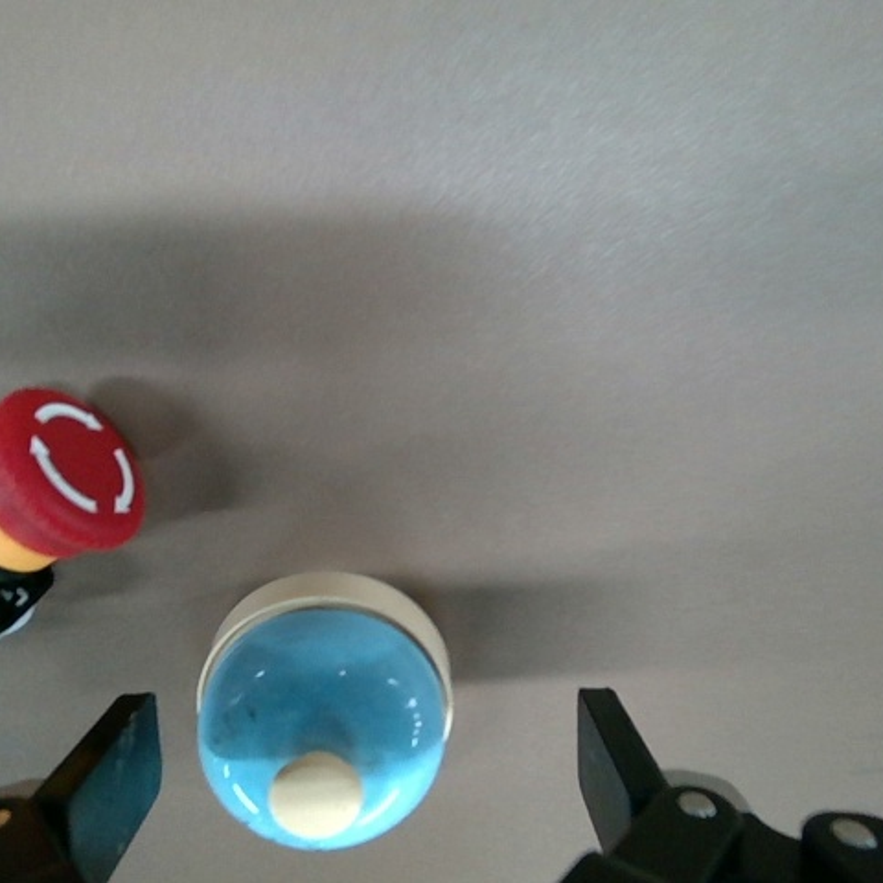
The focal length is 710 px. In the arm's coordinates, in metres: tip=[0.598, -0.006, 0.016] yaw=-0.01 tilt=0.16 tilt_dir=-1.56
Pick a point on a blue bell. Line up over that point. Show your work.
Blue bell: pixel (324, 709)
Going straight down, the gripper lands at: (367, 703)
Offset right in the image: about -0.008 m
Offset up in the image: about 0.007 m
Image right, in the arm's axes = (cos(yaw), sin(yaw)) = (cos(-0.01), sin(-0.01)) = (1.000, -0.010)
Image up, in the arm's axes = (-sin(yaw), cos(yaw)) = (0.010, 1.000)
Move = offset right * image right + offset up * image up = -0.008 * (1.000, -0.010) + 0.007 * (0.010, 1.000) = (-0.008, 0.007) m
Target = tip + move = (0.598, -0.006) + (-0.008, 0.007) = (0.590, 0.001) m
Distance to move = sqrt((-0.008)^2 + 0.007^2) = 0.011 m
Already lined up (within 0.02 m)? 0.011 < 0.02, so yes
